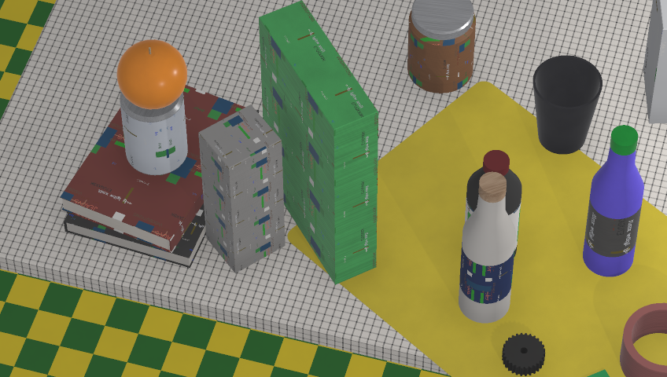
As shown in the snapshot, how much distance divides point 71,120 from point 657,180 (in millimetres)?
720

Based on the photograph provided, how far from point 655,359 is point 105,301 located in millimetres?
1266

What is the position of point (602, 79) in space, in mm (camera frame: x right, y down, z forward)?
(335, -135, 3220)

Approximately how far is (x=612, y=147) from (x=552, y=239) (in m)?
0.227

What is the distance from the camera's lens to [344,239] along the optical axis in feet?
9.748

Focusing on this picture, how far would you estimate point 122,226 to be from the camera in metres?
3.048

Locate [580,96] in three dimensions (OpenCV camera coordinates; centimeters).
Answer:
(30.0, -11.1, 314.4)

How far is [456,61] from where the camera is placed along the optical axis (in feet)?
10.361

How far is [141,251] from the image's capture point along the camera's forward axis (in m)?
3.064

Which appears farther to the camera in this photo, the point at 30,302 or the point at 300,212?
the point at 30,302

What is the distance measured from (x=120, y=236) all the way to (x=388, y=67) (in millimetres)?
422

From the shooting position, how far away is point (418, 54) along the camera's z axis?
3161mm

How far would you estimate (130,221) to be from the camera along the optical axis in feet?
9.957

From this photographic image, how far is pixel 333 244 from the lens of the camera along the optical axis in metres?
2.973

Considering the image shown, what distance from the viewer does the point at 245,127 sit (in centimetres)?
291.6

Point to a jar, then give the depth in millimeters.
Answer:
[441, 44], 3128 millimeters

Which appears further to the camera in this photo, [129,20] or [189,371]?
[189,371]

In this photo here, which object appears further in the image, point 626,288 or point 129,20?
point 129,20
